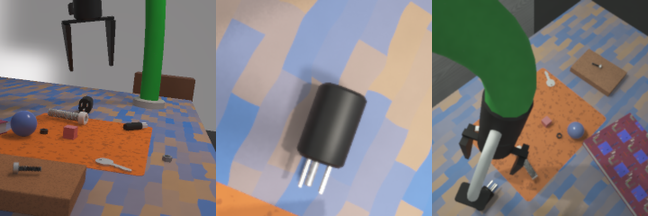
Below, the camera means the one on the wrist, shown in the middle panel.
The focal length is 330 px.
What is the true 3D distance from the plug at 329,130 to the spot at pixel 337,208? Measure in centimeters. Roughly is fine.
7
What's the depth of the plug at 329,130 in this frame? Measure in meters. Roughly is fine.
0.18
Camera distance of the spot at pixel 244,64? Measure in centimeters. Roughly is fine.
21
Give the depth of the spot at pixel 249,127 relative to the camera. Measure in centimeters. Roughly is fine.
21
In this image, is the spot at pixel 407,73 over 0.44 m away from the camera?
No.
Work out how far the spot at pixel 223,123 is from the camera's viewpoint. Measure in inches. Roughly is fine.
8
